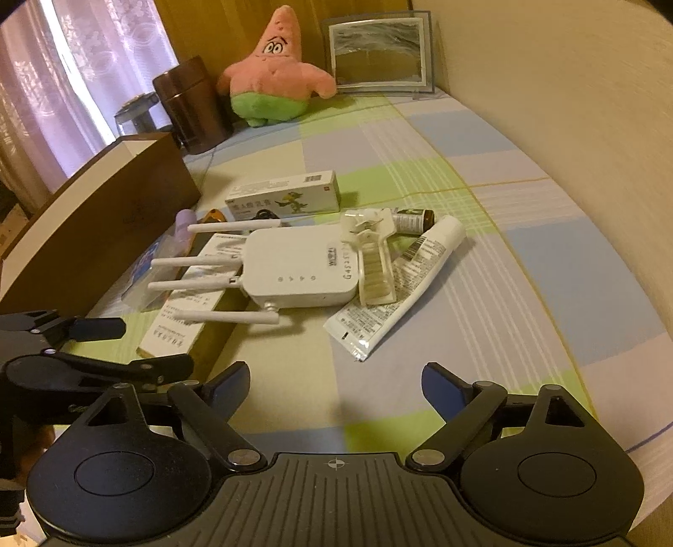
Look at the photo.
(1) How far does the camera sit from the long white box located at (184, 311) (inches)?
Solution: 9.0
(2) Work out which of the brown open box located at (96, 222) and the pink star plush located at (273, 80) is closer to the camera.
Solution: brown open box
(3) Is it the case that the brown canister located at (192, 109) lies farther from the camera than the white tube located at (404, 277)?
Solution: Yes
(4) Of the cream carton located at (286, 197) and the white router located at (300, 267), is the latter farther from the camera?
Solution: No
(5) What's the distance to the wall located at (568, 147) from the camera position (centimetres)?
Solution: 25.1
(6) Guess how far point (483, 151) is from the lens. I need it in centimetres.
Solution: 35.2
